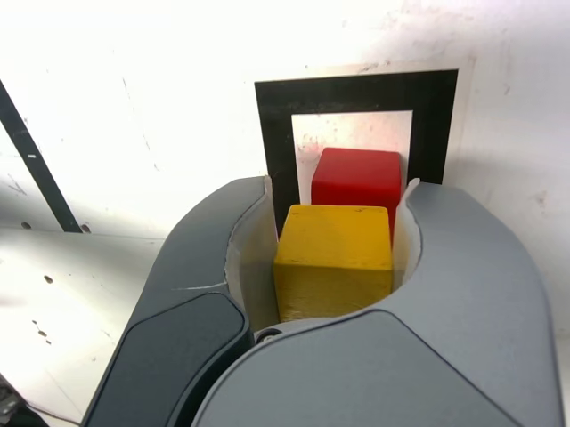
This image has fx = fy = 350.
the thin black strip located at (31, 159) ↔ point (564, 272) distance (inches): 14.1
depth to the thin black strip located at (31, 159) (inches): 10.0
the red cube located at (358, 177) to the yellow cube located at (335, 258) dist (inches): 2.3
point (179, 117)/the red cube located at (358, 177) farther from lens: point (179, 117)
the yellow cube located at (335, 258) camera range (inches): 4.6
